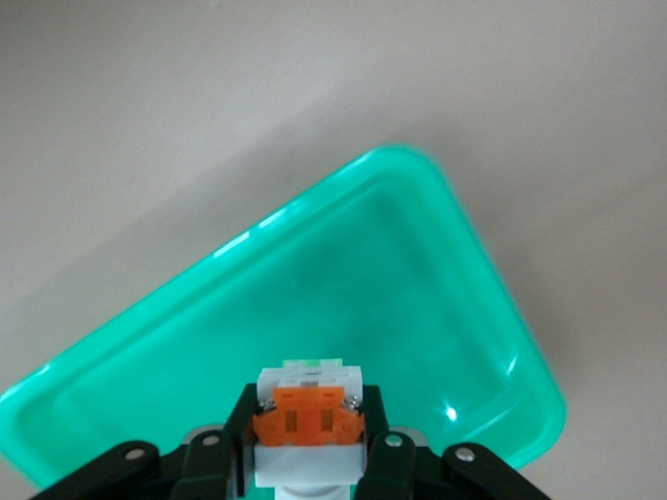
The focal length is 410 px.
distance camera to the surface at (10,135) (centimetres) = 25
pixel of the orange block = (307,416)
